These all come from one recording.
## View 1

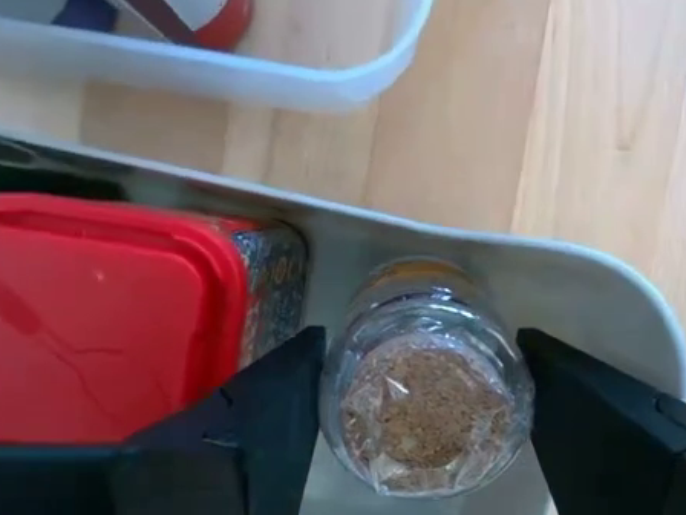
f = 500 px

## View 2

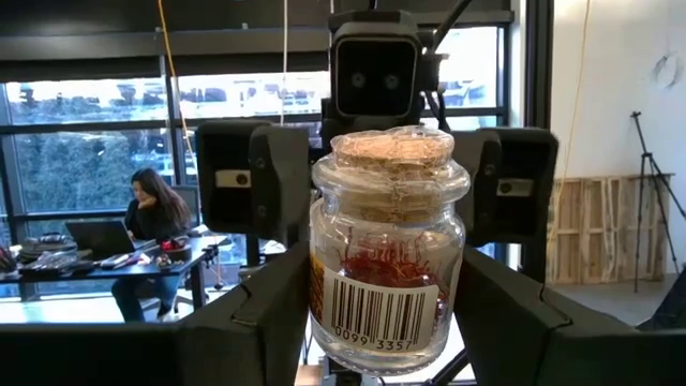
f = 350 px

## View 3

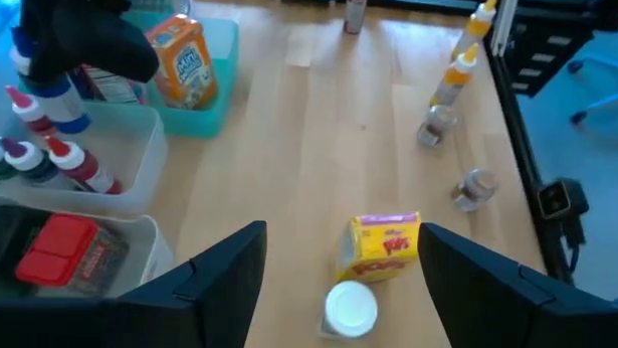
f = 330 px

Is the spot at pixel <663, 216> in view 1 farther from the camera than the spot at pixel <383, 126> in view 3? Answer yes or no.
no

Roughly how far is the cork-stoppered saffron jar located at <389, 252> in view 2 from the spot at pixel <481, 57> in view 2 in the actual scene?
163.7 in

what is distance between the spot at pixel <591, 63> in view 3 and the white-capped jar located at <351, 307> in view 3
94.7 in

